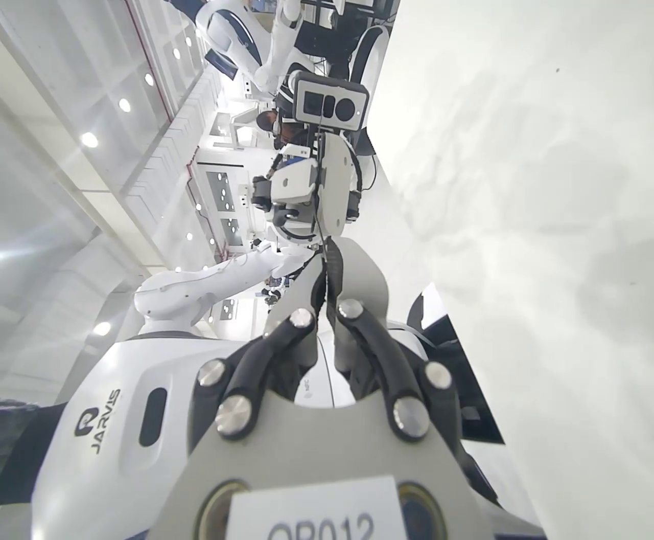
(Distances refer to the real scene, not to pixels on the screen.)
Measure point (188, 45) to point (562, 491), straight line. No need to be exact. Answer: Close to 26ft.
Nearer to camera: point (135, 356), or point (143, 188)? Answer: Point (135, 356) is nearer.
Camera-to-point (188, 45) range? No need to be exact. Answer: It's roughly 17ft from the lens.
